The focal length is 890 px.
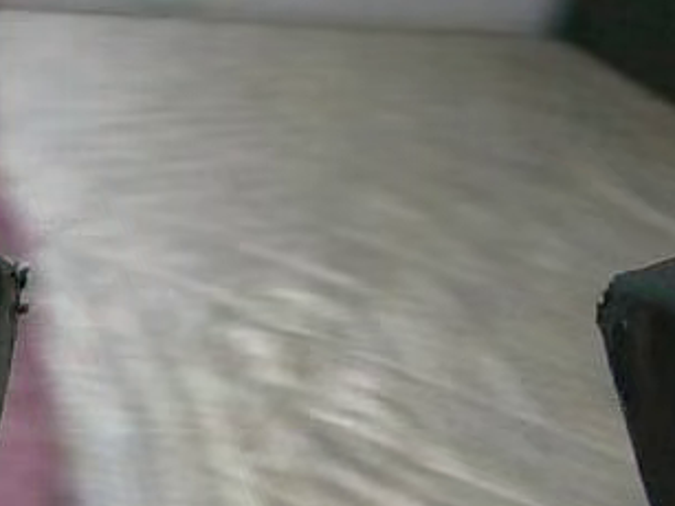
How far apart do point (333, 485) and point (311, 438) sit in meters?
0.047

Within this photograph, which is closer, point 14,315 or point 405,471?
point 14,315

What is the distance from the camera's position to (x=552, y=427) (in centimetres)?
74.9

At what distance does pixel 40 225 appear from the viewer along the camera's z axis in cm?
82.9

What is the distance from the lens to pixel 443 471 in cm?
67.4

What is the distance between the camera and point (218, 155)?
3.416 ft

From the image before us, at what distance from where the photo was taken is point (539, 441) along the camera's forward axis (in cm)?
73.1

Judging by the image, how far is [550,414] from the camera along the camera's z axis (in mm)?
763

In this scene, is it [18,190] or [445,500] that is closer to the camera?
[445,500]

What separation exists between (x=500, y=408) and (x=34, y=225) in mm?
449

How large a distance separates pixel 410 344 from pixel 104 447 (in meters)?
0.299

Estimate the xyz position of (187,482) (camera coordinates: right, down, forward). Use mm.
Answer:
(-102, 155, 603)

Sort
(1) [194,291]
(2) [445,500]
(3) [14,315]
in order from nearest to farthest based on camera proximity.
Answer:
(3) [14,315]
(2) [445,500]
(1) [194,291]

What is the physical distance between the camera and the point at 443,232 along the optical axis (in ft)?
3.275

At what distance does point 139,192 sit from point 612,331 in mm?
849

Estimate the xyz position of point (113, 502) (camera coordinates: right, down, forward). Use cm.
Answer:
(-14.6, 16.2, 57.4)

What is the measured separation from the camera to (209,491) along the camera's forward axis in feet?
1.976

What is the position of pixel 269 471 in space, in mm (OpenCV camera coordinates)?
(-49, 153, 632)

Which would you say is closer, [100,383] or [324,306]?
[100,383]

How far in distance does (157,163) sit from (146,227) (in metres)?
0.140

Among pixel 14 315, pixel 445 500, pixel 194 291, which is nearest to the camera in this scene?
pixel 14 315

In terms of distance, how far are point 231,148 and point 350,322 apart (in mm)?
342

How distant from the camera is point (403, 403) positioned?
2.393 feet
